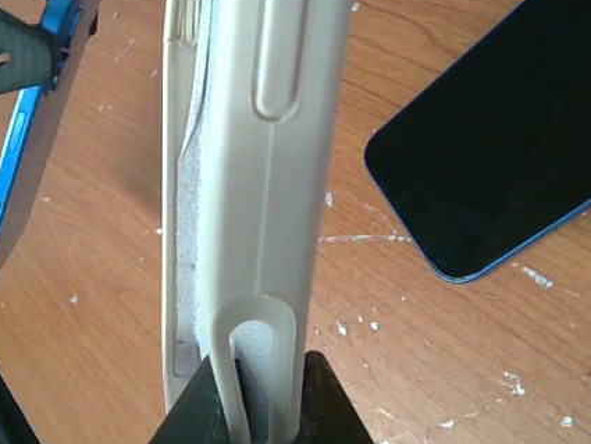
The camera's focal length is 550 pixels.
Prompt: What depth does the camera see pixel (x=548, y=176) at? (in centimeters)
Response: Depth: 18.9 centimeters.

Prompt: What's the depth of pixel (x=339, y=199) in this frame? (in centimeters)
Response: 24.3 centimeters from the camera.

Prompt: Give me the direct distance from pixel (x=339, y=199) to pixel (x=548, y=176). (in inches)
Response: Best guess: 3.4 inches.

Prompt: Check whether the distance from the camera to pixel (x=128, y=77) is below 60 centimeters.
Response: yes

